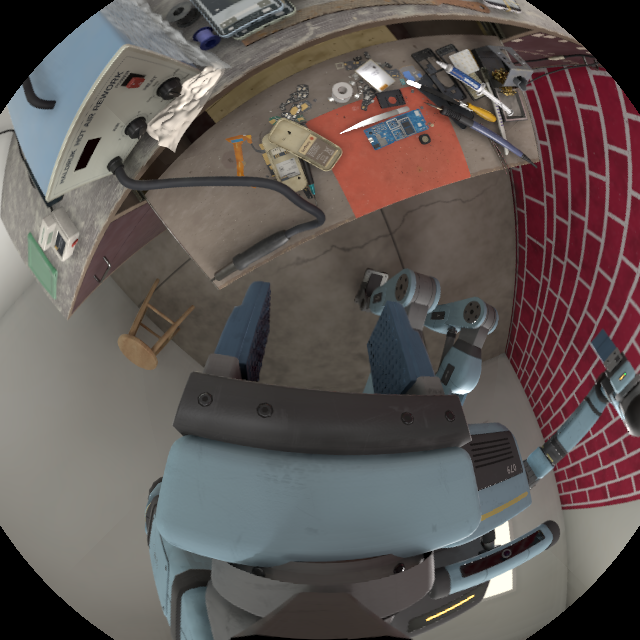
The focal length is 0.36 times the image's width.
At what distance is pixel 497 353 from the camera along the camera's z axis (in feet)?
5.294

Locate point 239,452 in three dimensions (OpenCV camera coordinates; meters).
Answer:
(-0.020, 0.034, 0.049)

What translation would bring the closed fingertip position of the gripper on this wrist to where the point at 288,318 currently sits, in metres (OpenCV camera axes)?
(-0.196, -0.007, 1.270)

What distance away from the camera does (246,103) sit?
0.226 m

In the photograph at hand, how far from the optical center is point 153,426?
3.827 feet

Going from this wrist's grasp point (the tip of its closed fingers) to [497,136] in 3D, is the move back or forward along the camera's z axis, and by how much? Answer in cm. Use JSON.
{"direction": "forward", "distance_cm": 7.6}

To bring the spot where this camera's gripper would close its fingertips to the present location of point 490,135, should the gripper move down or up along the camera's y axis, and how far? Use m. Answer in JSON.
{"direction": "up", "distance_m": 0.299}

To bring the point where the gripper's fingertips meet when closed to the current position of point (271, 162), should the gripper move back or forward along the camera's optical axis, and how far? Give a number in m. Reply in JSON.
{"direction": "forward", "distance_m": 0.159}

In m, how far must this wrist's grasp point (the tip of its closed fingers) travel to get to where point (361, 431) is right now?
0.080

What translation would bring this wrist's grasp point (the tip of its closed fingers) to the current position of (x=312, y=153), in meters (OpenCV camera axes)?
(-0.014, -0.246, 0.147)

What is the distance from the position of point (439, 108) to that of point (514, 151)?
162 millimetres

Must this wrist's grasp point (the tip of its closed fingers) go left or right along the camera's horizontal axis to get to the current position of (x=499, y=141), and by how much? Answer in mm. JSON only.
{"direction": "right", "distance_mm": 298}

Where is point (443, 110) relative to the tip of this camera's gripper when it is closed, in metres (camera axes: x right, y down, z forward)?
(0.182, -0.310, 0.071)

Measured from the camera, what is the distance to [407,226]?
98.5cm

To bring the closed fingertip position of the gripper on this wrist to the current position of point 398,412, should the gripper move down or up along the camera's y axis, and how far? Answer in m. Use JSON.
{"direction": "down", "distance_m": 0.031}

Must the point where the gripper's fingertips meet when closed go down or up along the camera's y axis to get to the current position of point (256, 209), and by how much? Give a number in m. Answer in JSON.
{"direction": "up", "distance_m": 0.188}

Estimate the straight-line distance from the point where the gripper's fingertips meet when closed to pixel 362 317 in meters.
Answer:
1.274

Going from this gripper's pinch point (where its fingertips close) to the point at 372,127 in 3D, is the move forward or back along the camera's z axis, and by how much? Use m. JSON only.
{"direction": "forward", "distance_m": 0.121}
